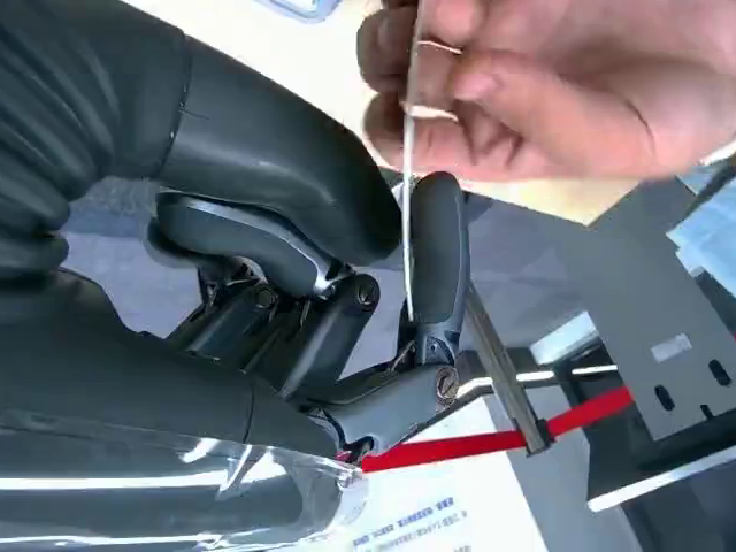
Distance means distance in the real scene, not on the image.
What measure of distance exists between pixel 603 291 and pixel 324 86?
0.865 meters

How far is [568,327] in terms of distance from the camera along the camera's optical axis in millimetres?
3251

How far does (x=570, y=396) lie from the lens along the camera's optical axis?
347.1 centimetres

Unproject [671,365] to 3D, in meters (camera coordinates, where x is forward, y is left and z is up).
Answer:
(0.853, -0.548, -0.162)

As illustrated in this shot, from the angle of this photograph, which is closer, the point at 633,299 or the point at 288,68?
the point at 288,68

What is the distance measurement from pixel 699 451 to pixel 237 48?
0.899 meters

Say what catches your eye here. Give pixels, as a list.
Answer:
- card [406, 232]

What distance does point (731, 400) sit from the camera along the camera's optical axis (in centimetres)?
77.3

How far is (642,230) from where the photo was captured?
38.27 inches

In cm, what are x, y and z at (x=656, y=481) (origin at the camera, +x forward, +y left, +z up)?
(78.7, -48.1, -34.4)

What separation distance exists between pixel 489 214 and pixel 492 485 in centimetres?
164.3

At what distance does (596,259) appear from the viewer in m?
1.001

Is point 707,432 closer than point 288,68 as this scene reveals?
No

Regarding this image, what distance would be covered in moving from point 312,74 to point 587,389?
3822 mm

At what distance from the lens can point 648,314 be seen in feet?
2.972

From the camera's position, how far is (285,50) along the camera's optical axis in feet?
0.804

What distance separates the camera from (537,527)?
98.71 inches
